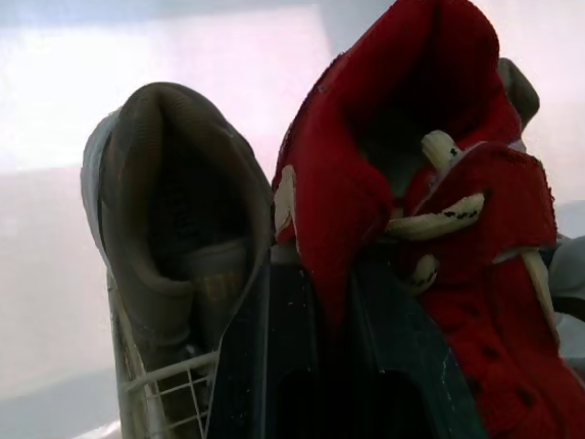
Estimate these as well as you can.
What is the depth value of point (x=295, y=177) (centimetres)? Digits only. 8.5
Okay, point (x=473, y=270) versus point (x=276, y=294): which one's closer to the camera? point (x=276, y=294)
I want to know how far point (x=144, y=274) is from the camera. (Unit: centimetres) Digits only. 15.7
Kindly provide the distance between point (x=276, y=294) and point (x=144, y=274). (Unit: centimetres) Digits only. 10.6
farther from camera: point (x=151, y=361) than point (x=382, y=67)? Yes.
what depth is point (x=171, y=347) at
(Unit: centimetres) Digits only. 16.6
